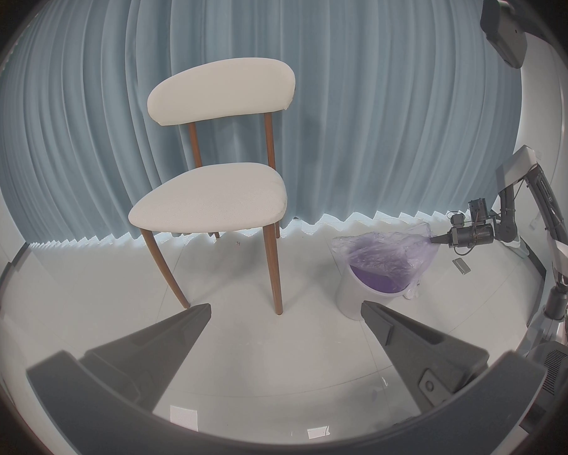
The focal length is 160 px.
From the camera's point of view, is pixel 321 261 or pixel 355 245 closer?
pixel 355 245

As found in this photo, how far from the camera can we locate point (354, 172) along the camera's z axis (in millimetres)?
753

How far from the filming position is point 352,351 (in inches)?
17.32

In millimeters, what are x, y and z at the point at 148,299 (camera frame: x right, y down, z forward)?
(-615, 329, 559)

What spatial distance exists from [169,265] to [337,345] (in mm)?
842

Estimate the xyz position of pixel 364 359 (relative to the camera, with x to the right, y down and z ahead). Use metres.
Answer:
(0.269, 0.440, 0.411)

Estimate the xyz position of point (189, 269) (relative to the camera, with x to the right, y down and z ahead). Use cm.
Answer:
(-46.2, 20.6, 71.1)

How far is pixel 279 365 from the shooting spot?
41.9 cm

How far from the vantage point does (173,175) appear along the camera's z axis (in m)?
0.662

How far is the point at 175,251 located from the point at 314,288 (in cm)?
75.9

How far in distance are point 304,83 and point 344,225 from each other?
2.585 feet

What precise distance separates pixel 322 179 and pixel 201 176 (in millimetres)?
548

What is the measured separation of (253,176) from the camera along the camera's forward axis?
44.5cm

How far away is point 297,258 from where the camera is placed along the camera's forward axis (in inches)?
30.68

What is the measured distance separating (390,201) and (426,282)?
0.547 meters

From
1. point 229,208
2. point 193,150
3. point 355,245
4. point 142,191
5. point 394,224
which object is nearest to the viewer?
point 229,208

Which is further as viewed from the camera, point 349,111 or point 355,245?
point 349,111

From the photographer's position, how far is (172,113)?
15.43 inches

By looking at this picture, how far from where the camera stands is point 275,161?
2.237ft

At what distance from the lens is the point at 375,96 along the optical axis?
0.551 meters

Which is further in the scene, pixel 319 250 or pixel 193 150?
pixel 319 250

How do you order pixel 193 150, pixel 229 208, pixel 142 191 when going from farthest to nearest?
pixel 142 191, pixel 193 150, pixel 229 208

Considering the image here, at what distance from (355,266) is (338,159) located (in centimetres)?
56.8
